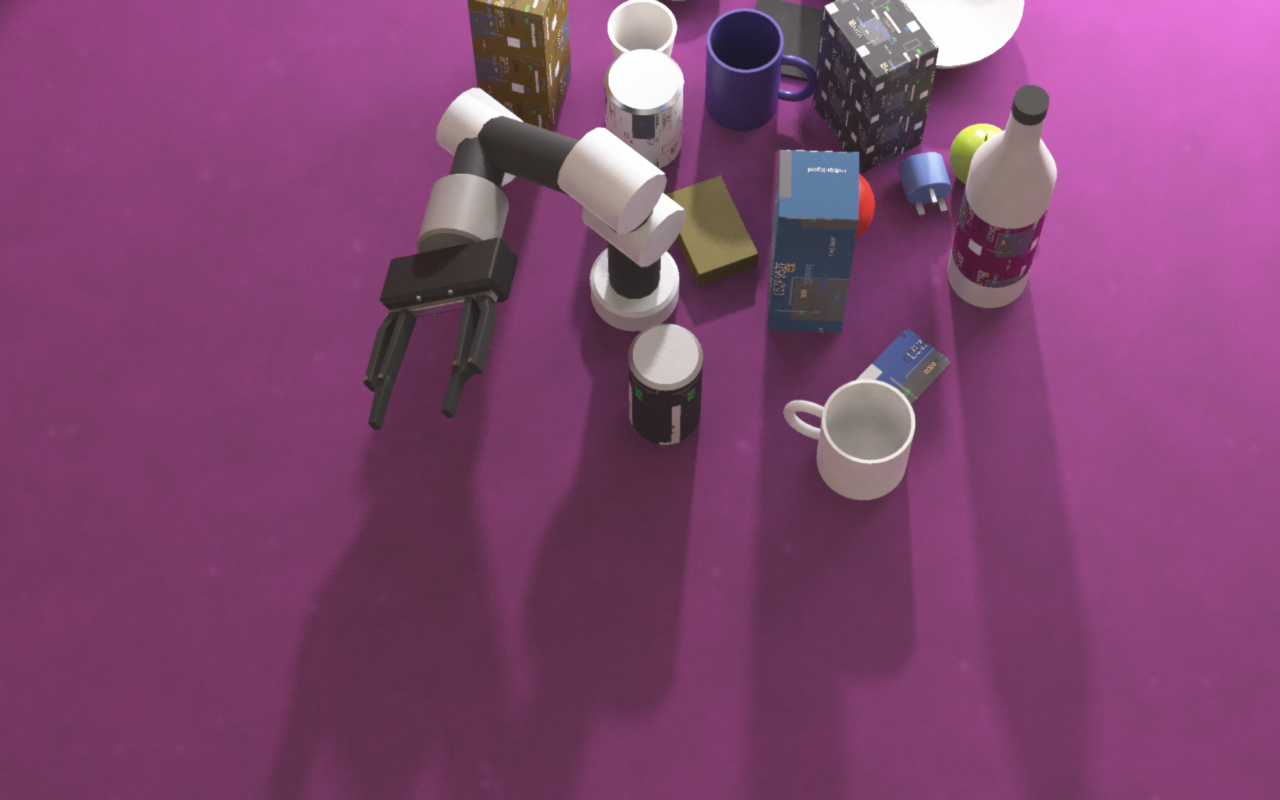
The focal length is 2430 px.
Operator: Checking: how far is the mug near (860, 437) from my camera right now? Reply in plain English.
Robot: The camera is separated from the mug near (860, 437) by 2.24m.
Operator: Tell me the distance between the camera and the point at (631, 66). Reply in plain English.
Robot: Looking through the camera, the point at (631, 66) is about 2.29m away.
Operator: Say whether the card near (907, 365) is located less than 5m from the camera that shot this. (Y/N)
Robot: Y
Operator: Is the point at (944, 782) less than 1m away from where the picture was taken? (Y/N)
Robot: N
